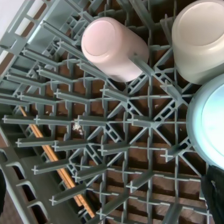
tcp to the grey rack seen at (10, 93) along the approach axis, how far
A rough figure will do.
approx. 35 cm
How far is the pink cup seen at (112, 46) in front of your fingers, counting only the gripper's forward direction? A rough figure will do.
approx. 17 cm
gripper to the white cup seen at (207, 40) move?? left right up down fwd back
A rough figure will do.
10 cm to the right, then 5 cm up, then 13 cm forward
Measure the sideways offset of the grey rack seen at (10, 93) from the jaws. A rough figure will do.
20 cm to the left
